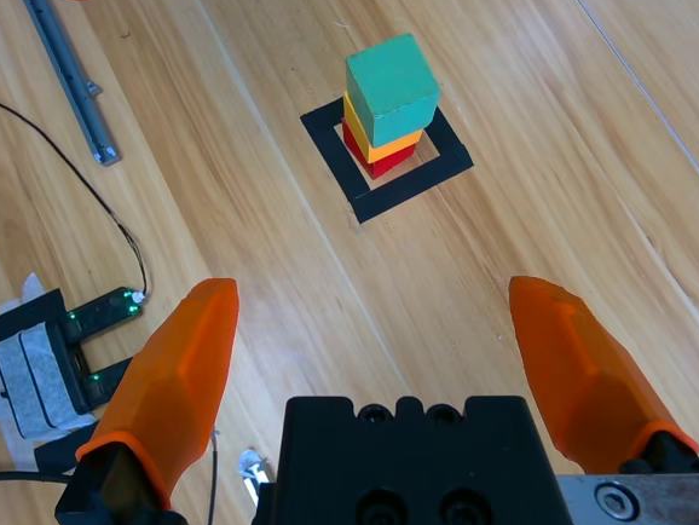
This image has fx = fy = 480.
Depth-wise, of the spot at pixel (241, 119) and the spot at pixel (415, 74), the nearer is the spot at pixel (415, 74).
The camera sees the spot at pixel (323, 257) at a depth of 36.4 centimetres.
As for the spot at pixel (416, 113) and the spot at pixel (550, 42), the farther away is the spot at pixel (550, 42).
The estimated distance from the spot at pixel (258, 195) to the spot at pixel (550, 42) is 27.3 centimetres.
